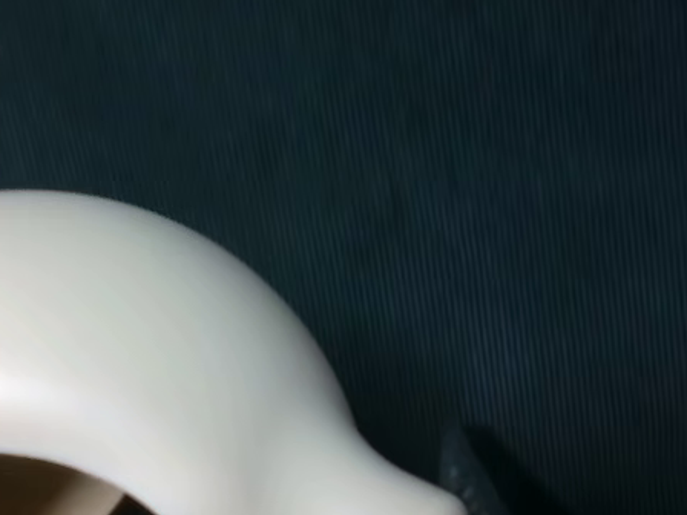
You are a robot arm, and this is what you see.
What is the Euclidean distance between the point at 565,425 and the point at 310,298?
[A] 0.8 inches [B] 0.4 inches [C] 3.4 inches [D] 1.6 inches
C
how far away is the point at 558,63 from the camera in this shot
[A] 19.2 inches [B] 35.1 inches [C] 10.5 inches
C
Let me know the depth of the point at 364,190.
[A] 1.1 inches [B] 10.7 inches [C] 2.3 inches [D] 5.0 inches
B
